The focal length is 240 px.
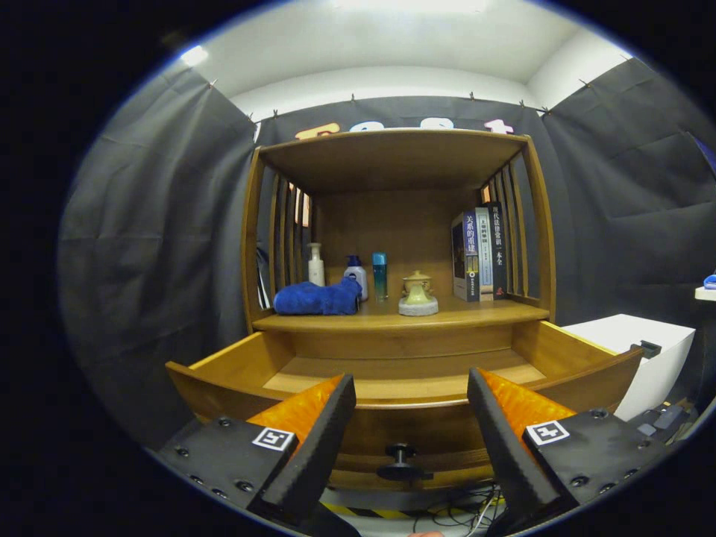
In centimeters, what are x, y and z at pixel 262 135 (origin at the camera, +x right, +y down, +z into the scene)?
(-81.0, -116.6, 151.8)

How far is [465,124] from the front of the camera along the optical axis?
3.942ft

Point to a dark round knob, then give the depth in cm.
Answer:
(403,450), 16.4 cm

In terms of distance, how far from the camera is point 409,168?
0.566m

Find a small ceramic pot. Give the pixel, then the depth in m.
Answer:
[418, 292], 0.459 m

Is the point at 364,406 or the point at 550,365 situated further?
the point at 550,365

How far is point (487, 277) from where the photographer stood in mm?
523

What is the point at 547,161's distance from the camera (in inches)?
40.14

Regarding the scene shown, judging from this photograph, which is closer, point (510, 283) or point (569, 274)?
point (510, 283)

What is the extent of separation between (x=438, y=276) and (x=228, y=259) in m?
1.041

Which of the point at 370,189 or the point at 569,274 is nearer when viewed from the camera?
the point at 370,189

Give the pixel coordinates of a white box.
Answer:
(638, 333)

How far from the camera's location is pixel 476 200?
27.37 inches

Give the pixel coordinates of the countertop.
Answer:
[447, 315]

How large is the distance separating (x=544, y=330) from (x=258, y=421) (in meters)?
0.428

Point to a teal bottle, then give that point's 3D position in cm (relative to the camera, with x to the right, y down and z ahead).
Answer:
[379, 274], at (5.9, 2.0, 68.8)

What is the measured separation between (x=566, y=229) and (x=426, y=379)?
126.8cm

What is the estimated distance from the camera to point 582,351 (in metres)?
0.202

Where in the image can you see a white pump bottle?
(316, 264)

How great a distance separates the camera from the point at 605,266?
0.824 m

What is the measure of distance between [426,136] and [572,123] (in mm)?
1605

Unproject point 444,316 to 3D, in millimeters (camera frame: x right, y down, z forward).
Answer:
(154, 100, 412)

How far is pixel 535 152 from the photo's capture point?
346 millimetres
